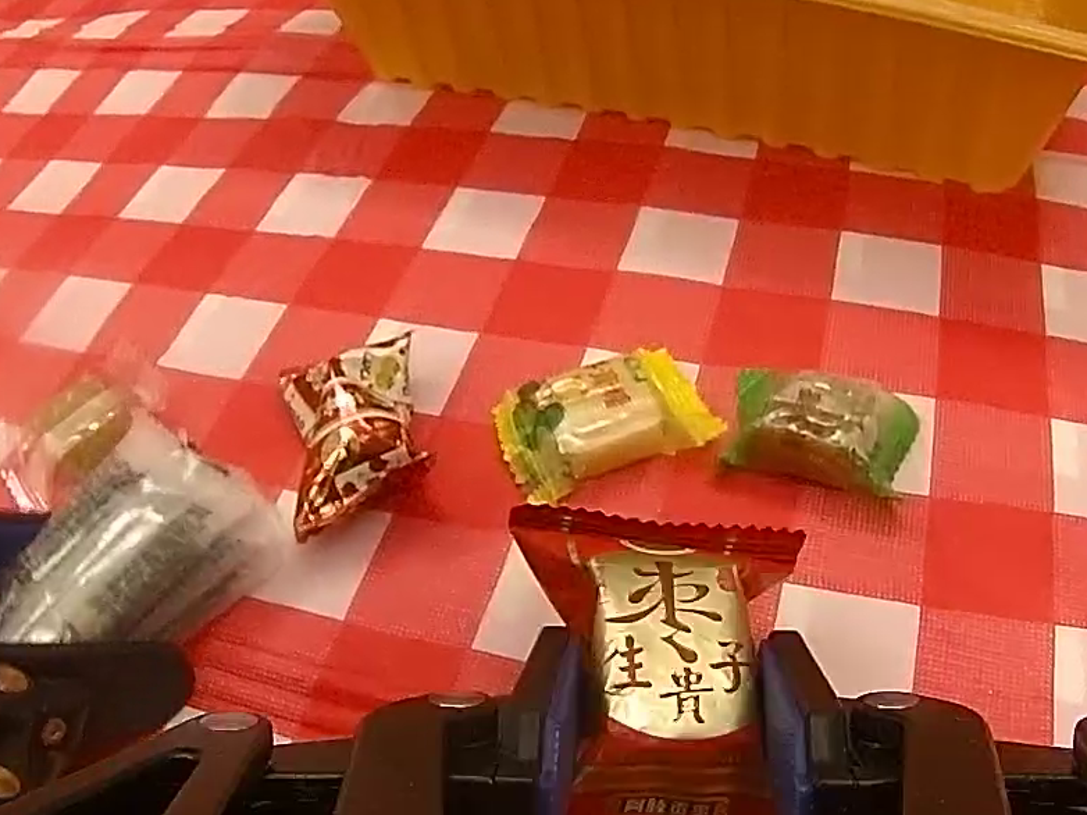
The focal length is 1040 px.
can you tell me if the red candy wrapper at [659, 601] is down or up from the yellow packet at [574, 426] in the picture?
down
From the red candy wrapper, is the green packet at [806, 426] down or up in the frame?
up
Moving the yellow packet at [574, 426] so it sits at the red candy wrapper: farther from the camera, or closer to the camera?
closer
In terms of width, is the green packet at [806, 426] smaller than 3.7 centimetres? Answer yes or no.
Yes.
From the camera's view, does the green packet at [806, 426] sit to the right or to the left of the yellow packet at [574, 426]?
right
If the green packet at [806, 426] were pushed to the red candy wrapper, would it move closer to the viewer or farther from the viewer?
closer
